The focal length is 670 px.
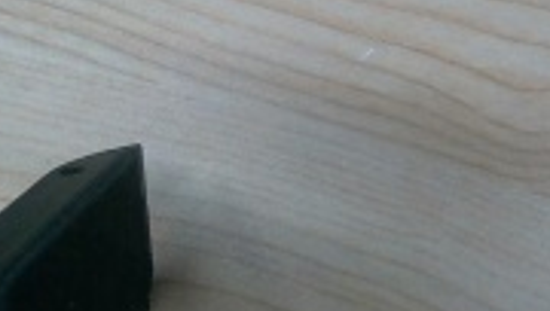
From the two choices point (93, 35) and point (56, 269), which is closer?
point (56, 269)

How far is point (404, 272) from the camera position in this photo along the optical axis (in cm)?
10.1

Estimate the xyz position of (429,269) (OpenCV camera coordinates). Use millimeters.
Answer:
(24, 18, 101)

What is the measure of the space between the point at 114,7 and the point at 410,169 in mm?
65

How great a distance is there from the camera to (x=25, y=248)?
2.64 inches

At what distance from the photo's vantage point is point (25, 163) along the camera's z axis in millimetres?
117

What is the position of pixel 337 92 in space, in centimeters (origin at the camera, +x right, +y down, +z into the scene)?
(1.1, -1.1, 11.7)

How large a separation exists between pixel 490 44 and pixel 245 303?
0.207 feet

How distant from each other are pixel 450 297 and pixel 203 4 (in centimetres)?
7.1

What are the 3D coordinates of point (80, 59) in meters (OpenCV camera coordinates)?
(-0.035, -0.018, 0.126)

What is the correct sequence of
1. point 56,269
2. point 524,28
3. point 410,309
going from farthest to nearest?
point 524,28 → point 410,309 → point 56,269

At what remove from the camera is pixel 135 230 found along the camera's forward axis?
8.8 centimetres

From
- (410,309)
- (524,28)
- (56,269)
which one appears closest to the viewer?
(56,269)

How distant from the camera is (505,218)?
0.339 feet

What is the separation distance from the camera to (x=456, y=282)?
0.10 meters

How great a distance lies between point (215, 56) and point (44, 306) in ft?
0.21

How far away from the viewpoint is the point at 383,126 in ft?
0.37

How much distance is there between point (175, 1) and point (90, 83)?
2.3 centimetres

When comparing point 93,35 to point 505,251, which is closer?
point 505,251

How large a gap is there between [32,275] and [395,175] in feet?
0.20

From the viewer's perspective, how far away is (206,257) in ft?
0.35

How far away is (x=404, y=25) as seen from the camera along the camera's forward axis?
122 mm
